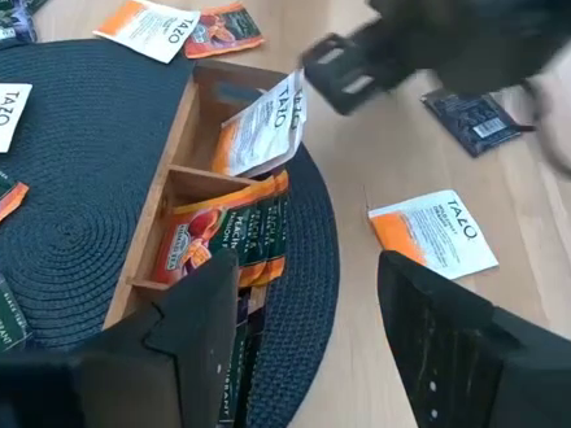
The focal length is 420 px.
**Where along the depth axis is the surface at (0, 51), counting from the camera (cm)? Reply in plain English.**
The surface at (0, 51) lies at roughly 35.2 cm from the camera.

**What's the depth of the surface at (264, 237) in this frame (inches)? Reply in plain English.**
From the viewpoint of this photo, the surface at (264, 237) is 9.3 in away.

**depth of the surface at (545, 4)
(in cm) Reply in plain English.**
The estimated depth of the surface at (545, 4) from the camera is 20.9 cm.

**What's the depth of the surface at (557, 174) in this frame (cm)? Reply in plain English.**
The surface at (557, 174) appears at a camera distance of 36.8 cm.

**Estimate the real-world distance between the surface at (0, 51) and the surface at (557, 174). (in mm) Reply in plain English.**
Straight-line distance, the surface at (0, 51) to the surface at (557, 174): 495 mm.

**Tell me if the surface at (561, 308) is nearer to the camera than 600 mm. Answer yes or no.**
Yes.

